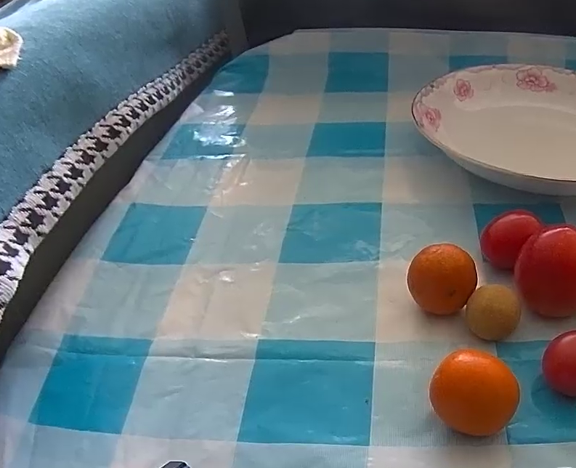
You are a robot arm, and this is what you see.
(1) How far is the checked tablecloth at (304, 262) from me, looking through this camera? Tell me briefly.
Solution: Maybe 29.6 cm.
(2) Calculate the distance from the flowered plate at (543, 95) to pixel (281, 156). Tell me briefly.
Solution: roughly 21.3 cm
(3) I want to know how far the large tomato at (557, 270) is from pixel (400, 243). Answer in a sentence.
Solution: It comes to 9.5 cm.
